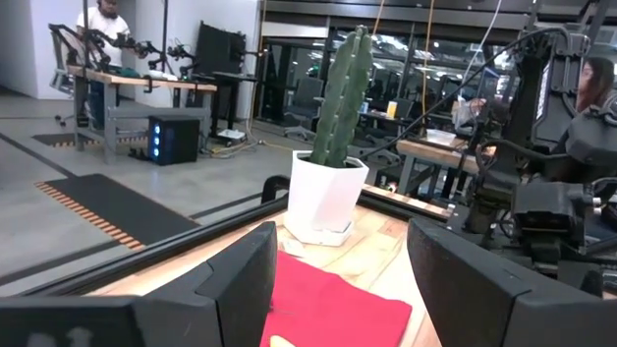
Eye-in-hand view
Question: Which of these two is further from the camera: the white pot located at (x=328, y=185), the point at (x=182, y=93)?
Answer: The point at (x=182, y=93)

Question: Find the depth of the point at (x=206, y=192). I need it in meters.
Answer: 2.770 meters

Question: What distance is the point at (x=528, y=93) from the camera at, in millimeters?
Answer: 550 millimeters

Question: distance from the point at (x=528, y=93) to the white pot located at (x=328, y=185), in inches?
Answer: 15.2 inches

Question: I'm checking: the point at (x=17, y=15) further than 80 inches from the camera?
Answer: Yes

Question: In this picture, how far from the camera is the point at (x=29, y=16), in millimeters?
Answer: 4003 millimeters

